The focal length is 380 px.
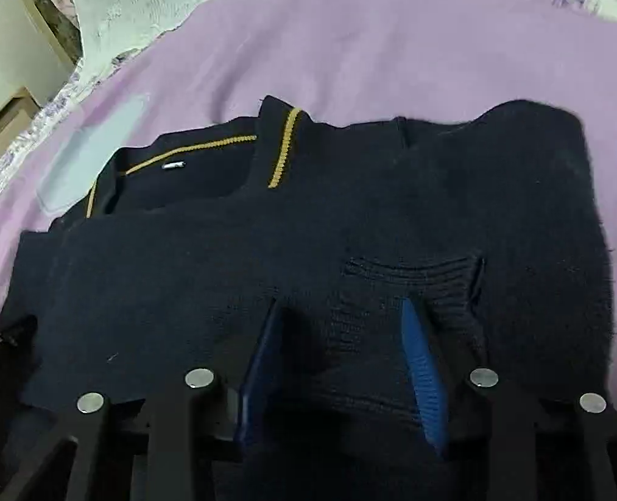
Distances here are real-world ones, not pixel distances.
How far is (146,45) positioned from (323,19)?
0.53 meters

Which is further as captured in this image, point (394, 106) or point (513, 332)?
point (394, 106)

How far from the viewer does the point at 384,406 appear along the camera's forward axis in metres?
0.10

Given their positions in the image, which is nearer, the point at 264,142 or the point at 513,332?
the point at 513,332

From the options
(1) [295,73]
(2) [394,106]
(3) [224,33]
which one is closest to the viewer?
(2) [394,106]

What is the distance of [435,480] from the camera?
8.4 cm

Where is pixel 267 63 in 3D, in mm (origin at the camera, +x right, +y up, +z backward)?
(-36, 150, -277)

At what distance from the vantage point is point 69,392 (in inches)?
5.52

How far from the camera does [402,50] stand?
0.22 meters

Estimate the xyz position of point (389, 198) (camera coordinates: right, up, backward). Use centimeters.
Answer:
(3.1, 2.0, -13.9)

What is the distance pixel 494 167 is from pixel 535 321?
60mm

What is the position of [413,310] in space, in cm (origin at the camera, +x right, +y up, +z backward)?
(3.0, -1.8, -10.6)

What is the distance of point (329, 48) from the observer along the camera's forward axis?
257mm

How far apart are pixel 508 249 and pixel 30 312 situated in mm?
258

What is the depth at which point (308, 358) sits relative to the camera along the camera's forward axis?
0.12 m

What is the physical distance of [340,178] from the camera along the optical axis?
15.8 centimetres

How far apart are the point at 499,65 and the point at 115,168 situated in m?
0.26

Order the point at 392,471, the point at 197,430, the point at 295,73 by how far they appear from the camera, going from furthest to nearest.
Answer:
1. the point at 295,73
2. the point at 392,471
3. the point at 197,430

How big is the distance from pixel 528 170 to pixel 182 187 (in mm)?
175

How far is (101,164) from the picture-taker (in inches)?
12.14

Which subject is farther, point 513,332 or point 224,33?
point 224,33

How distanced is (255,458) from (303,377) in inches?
1.24

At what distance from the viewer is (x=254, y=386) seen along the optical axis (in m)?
0.08
